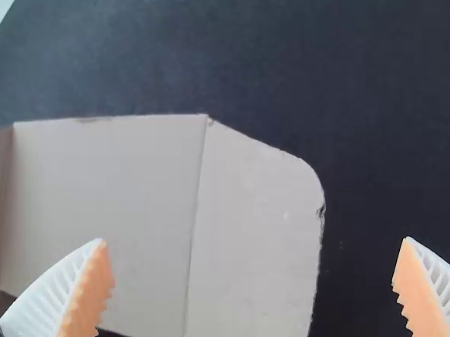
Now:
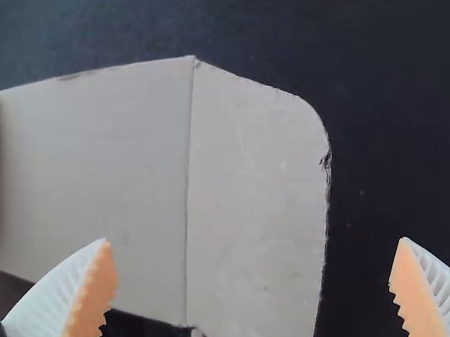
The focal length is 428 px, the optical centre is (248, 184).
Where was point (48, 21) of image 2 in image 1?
[56, 61]
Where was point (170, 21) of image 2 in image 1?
[176, 76]
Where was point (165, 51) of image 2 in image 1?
[169, 105]
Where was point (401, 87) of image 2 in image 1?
[386, 152]
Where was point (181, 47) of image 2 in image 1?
[186, 101]
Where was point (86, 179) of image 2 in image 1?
[97, 216]
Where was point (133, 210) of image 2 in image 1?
[141, 247]
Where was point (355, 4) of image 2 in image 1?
[349, 72]
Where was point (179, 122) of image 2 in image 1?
[188, 172]
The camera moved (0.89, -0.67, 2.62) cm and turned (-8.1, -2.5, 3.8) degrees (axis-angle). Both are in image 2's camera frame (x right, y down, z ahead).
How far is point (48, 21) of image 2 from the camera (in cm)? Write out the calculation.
Same point in image 1: (56, 61)
Lens distortion: too large to triangulate
Depth by eye ≈ 43.1 cm
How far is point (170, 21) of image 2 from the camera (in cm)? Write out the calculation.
Same point in image 1: (176, 76)
Lens distortion: too large to triangulate
Depth by eye ≈ 35.3 cm
